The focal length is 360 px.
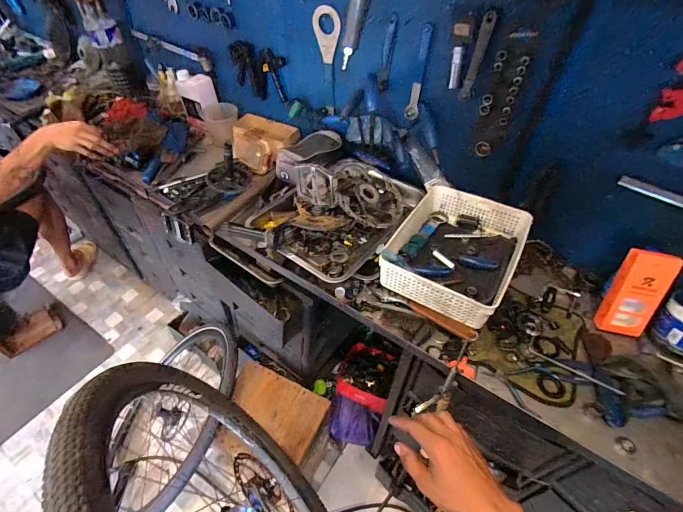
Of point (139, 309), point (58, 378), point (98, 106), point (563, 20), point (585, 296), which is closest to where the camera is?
point (563, 20)

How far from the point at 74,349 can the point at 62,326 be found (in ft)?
0.457

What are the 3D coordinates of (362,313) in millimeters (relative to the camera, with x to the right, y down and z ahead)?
(45, 124, 765)

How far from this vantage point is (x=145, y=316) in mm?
1732

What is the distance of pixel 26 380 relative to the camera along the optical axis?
1.452 meters

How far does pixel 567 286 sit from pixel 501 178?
0.295 m

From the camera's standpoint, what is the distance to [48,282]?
1786 mm

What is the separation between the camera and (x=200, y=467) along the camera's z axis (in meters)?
0.952

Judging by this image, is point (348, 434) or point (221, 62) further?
point (348, 434)

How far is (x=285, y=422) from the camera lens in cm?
102.9

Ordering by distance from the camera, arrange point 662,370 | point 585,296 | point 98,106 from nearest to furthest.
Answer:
point 662,370 < point 585,296 < point 98,106

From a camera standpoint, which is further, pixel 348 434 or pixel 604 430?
pixel 348 434

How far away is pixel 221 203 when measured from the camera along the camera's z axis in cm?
98.0

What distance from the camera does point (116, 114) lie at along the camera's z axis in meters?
1.088

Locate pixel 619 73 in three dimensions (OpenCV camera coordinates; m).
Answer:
(0.472, -0.310, 0.607)

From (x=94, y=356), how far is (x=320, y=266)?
1.346 metres

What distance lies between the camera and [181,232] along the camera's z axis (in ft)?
3.201

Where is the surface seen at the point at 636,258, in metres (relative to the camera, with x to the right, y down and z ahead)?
(0.561, 0.005, 0.680)

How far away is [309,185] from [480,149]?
15.44 inches

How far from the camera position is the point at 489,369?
2.246 ft

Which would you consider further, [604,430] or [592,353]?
[592,353]

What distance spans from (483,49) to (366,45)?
0.274 meters

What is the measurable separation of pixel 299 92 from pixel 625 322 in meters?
0.970
